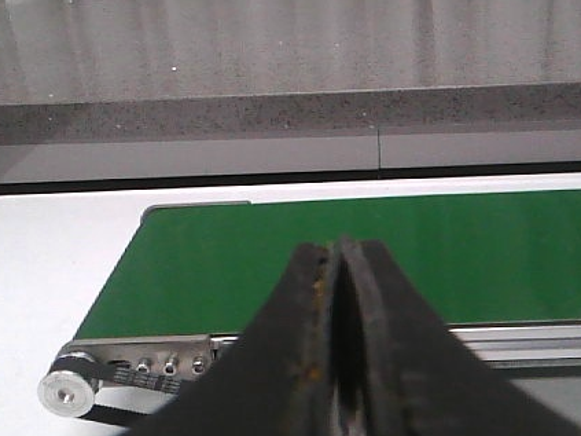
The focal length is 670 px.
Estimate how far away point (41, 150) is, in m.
0.685
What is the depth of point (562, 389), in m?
0.393
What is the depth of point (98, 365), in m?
0.336
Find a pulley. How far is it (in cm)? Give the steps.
Location: (65, 388)
Edges: (38, 384), (92, 402)
Size in the image = sqrt((92 - 38)^2 + (402 - 384)^2) = 57 px
Actual size: about 2.7 cm
Depth = focal length * actual size / size in the image = 670 * 2.7 / 57 = 31.7 cm
